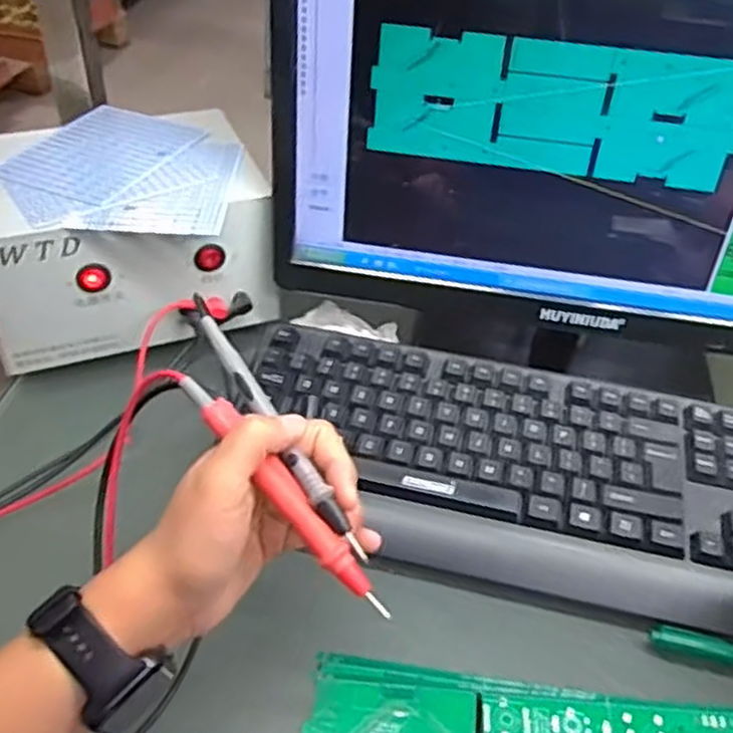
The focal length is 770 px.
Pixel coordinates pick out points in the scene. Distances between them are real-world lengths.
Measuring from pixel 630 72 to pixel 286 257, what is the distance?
257 mm

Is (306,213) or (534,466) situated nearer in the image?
(534,466)

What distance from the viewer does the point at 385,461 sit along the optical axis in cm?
48.5

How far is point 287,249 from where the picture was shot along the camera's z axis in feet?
1.835

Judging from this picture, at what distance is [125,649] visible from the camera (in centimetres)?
32.8

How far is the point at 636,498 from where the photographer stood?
47.3 cm

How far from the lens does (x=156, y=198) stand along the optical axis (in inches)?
21.29

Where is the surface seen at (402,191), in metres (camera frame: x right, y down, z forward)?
(0.033, -0.161, 0.708)

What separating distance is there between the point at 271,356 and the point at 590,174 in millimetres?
247

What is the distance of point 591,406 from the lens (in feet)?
1.712

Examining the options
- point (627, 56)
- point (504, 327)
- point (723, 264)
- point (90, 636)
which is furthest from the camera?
point (504, 327)

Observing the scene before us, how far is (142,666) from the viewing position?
325 mm

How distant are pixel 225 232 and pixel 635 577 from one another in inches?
14.20

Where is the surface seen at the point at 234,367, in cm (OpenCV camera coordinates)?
(-6.5, 0.0, 38.0)

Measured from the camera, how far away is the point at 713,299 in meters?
0.504

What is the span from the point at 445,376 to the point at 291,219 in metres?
0.155

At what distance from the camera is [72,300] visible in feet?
1.777

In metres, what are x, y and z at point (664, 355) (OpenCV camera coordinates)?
(0.234, -0.008, 0.607)

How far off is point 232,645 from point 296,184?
29.7 centimetres

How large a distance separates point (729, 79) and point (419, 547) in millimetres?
331

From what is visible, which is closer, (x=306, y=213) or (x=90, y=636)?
(x=90, y=636)

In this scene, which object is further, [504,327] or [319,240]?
[504,327]

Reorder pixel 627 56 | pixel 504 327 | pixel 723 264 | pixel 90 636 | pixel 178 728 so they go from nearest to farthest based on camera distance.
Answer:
pixel 90 636
pixel 178 728
pixel 627 56
pixel 723 264
pixel 504 327
